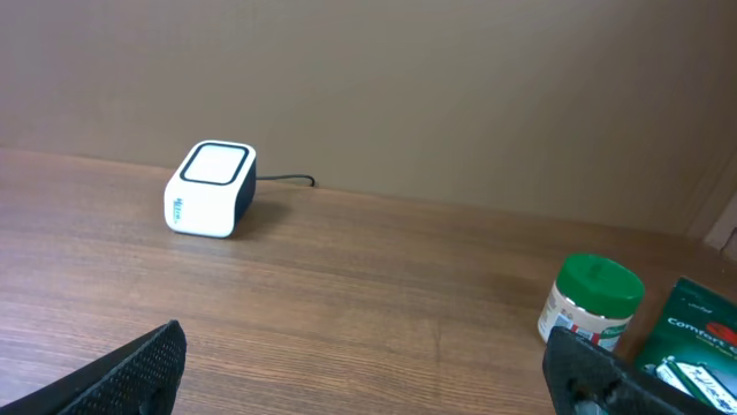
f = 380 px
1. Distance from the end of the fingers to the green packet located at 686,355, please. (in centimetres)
~38.1 cm
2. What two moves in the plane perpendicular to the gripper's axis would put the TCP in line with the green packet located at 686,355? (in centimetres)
28.4 cm to the right, 18.5 cm down
